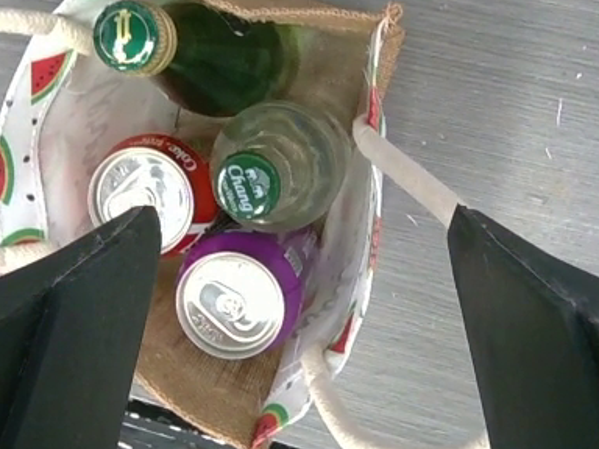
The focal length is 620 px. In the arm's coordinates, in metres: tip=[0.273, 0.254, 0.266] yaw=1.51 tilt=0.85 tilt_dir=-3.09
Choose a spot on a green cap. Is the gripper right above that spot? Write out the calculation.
Green cap: at (245, 186)
Where the gripper would land: (346, 175)
Gap right in the picture ≈ -0.034 m
Gap up in the picture ≈ 0.001 m
Picture right, in the arm's axes = (cos(yaw), sin(yaw)) = (cos(1.51), sin(1.51)) = (0.061, 0.998)
Picture up, in the arm's axes = (-sin(yaw), cos(yaw)) = (-0.998, 0.061)
Move = gap right × picture right + gap up × picture up = -0.034 × (0.061, 0.998) + 0.001 × (-0.998, 0.061) = (-0.003, -0.034) m
New position = tip + move = (0.273, 0.254) + (-0.003, -0.034) = (0.270, 0.220) m
Distance to move = √((-0.003)² + (-0.034)²) = 0.034 m
Lined up (within 0.02 m)? 0.034 ≥ 0.02, so no
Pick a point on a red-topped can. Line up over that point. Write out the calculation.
Red-topped can: at (150, 190)
Where the gripper would land: (346, 175)
Gap right in the picture ≈ -0.094 m
Gap up in the picture ≈ -0.007 m
Picture right, in the arm's axes = (cos(yaw), sin(yaw)) = (cos(1.51), sin(1.51)) = (0.061, 0.998)
Picture up, in the arm's axes = (-sin(yaw), cos(yaw)) = (-0.998, 0.061)
Move = gap right × picture right + gap up × picture up = -0.094 × (0.061, 0.998) + (-0.007) × (-0.998, 0.061) = (0.001, -0.094) m
New position = tip + move = (0.273, 0.254) + (0.001, -0.094) = (0.274, 0.160) m
Distance to move = √(0.001² + (-0.094)²) = 0.094 m
Lined up already (within 0.02 m)? 0.094 ≥ 0.02, so no
